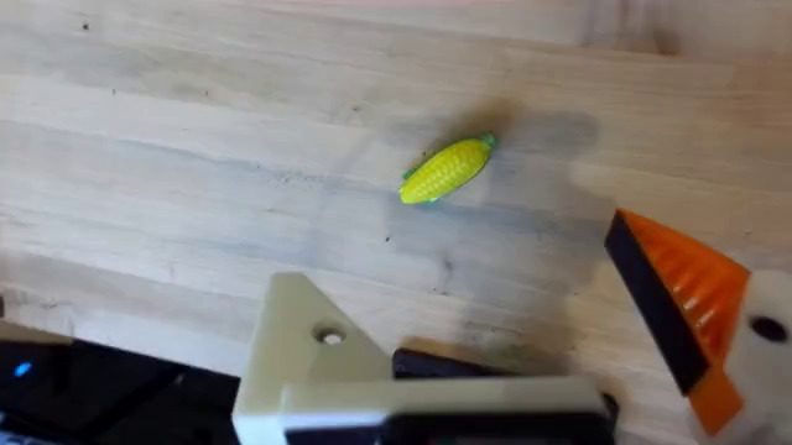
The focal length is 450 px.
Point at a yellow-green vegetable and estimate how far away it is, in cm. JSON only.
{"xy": [449, 169], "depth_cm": 36.8}
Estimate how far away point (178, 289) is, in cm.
44.7
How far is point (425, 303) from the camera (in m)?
0.406
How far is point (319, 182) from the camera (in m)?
0.416
